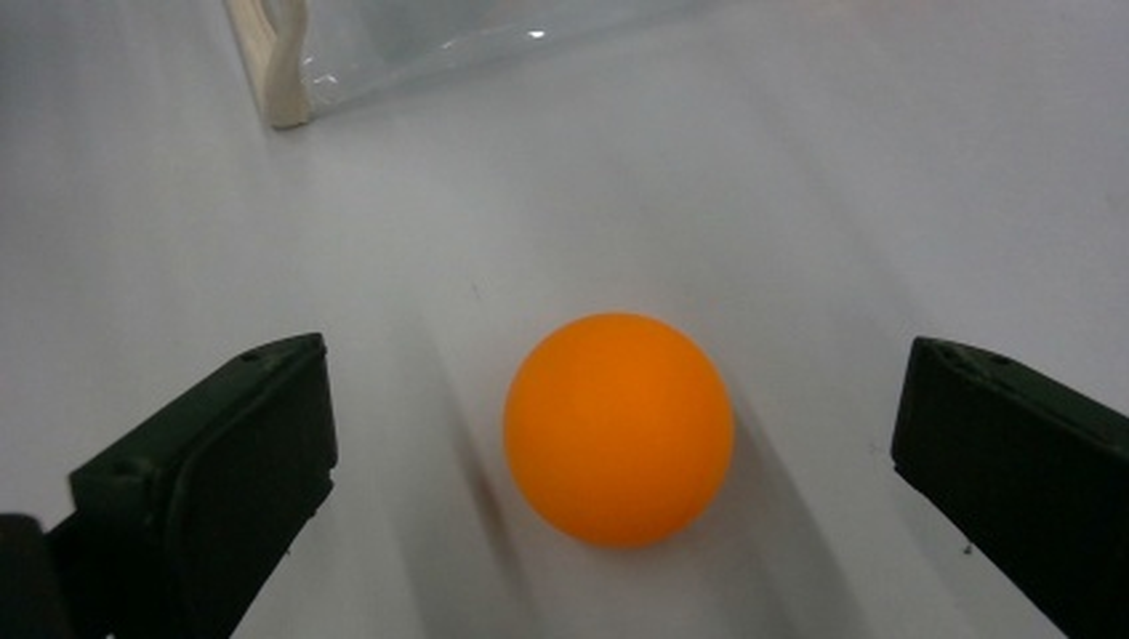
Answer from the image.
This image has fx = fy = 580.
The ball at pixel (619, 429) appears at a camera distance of 3.3 in.
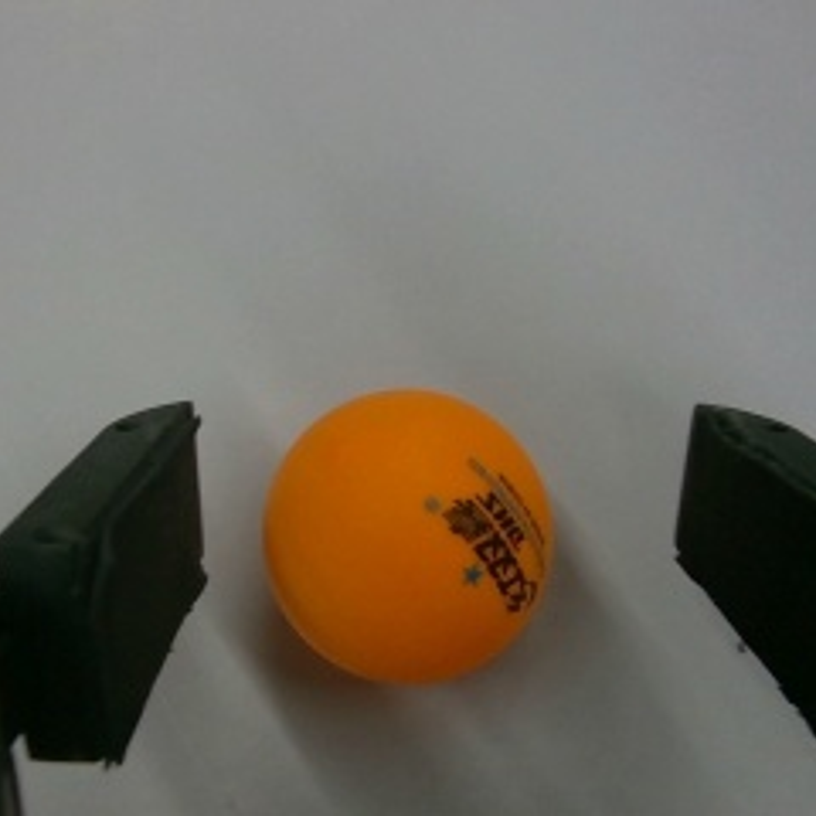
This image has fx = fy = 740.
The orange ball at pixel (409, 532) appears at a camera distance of 3.3 in.
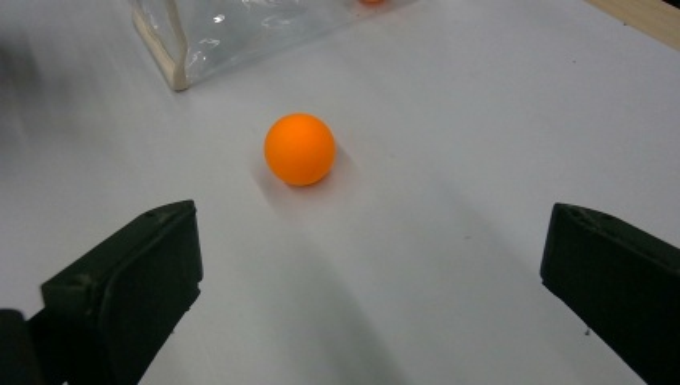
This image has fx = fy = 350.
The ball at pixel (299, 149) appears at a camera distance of 7.1 in.
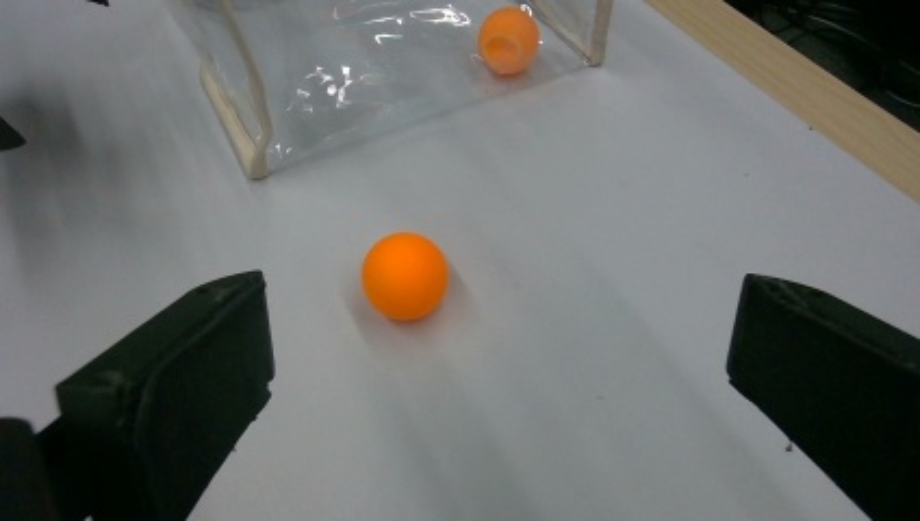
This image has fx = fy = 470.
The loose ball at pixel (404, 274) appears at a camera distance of 7.9 in.
